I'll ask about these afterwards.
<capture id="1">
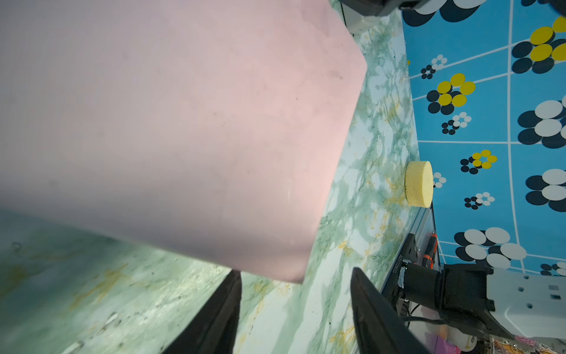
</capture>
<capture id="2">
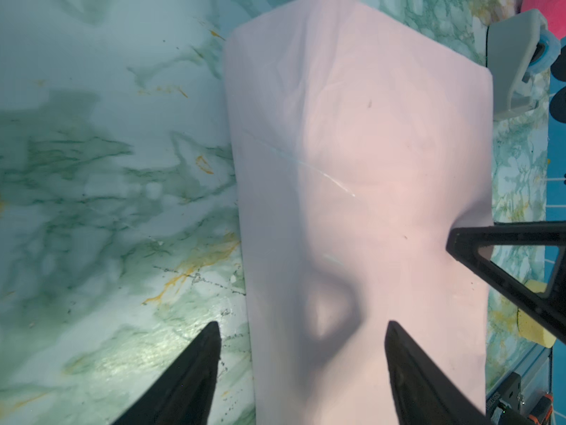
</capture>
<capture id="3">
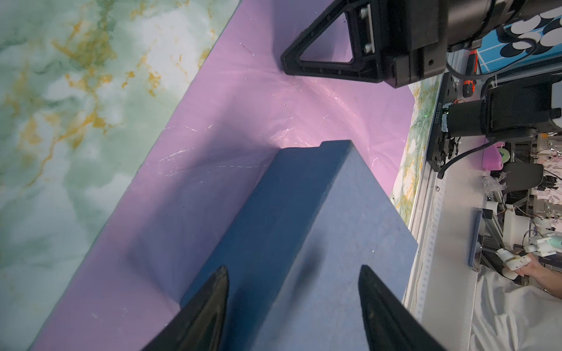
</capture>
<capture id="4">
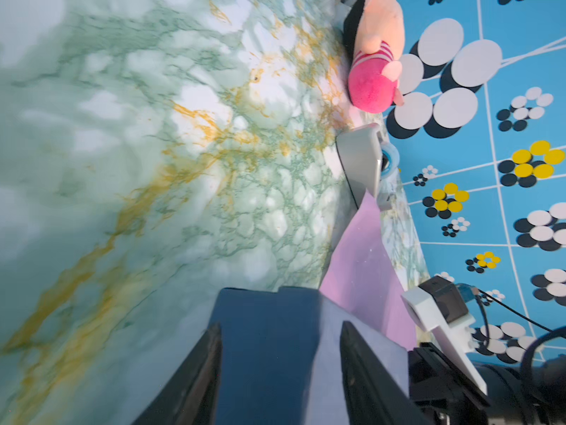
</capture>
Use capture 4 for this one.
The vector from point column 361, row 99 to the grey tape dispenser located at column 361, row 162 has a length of 117 mm.
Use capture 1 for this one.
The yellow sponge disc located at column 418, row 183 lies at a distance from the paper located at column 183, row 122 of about 475 mm.
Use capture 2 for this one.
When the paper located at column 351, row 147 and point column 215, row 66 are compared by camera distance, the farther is point column 215, row 66.
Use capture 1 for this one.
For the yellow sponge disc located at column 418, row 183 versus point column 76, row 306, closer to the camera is point column 76, row 306.
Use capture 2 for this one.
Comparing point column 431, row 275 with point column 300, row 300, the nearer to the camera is point column 300, row 300.
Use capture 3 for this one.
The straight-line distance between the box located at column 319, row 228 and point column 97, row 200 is 119 mm.
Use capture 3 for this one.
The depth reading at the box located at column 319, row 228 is 103 mm.
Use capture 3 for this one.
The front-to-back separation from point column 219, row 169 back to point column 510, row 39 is 356 mm.
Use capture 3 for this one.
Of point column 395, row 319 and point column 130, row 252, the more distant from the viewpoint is point column 130, row 252.
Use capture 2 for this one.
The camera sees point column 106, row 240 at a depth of 125 mm.
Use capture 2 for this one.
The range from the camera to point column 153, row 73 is 126 mm.
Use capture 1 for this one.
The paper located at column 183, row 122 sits 66 mm from the camera.
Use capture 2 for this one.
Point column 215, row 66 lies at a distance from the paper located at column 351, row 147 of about 100 mm.
